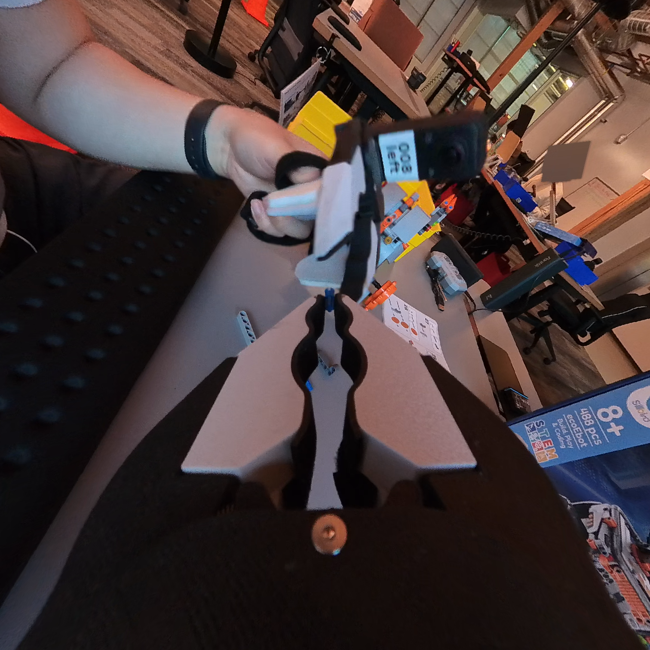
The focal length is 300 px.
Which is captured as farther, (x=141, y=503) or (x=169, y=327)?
(x=169, y=327)

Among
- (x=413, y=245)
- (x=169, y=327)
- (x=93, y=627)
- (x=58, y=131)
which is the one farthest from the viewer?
(x=413, y=245)

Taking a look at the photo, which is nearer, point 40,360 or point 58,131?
point 40,360

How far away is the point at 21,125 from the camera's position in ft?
3.188

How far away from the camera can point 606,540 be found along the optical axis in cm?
27.0

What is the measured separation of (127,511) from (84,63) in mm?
397

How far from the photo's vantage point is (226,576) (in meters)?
0.046

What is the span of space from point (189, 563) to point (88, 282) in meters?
0.243

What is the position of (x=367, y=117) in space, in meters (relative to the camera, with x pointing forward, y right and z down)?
(1.487, 0.221, -1.036)

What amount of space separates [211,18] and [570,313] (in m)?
4.203

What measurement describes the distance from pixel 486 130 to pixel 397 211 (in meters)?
0.135

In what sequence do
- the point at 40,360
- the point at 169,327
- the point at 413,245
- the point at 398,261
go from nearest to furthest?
the point at 40,360 < the point at 169,327 < the point at 413,245 < the point at 398,261

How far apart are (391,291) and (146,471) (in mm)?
334

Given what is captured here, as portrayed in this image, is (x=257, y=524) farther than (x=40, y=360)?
No

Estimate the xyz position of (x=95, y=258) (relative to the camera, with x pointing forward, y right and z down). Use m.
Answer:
(0.238, -0.176, -0.052)

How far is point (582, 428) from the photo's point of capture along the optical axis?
0.322m

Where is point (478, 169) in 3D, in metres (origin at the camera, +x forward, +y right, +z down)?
(0.223, 0.117, -0.118)

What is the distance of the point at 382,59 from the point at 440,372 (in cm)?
240.8

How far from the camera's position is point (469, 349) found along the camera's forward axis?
0.559 meters

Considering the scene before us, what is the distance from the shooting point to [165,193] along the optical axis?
317 mm

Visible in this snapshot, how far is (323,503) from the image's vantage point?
0.253 meters

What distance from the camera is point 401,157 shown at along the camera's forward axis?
24.4cm

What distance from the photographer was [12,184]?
0.368 m
